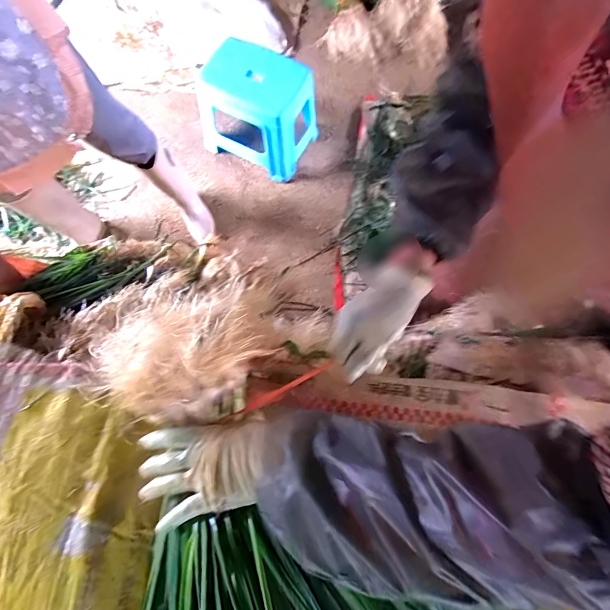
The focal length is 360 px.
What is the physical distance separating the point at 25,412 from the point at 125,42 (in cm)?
169.2

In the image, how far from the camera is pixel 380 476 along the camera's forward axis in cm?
24.0

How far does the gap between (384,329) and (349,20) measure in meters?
1.638

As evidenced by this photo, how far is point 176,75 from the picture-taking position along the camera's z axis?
55.52 inches

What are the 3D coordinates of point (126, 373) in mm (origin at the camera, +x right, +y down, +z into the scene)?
(-170, 65, 342)

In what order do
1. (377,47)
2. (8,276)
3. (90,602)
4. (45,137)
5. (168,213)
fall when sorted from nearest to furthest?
(90,602), (8,276), (45,137), (168,213), (377,47)

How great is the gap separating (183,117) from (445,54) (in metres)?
1.142

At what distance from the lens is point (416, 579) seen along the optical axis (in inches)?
8.85

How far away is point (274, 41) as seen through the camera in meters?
1.535

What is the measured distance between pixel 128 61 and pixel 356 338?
169.7cm

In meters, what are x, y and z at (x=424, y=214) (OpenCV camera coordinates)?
(0.117, -0.089, 0.353)

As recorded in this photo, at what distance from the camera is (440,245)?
0.358 metres

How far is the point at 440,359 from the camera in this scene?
1.712ft

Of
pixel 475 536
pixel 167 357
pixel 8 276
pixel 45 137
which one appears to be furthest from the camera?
pixel 45 137

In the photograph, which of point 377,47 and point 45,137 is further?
point 377,47

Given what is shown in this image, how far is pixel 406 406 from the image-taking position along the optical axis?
0.424 meters

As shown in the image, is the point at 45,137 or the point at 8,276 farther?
the point at 45,137

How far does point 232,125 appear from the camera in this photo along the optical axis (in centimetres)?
136.7

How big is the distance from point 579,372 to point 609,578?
0.329 metres

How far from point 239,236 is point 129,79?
0.828m

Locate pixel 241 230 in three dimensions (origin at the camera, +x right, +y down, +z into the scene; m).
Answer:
(-0.222, -0.264, 1.266)

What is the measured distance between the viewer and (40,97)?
645 mm

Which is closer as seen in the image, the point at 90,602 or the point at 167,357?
the point at 167,357
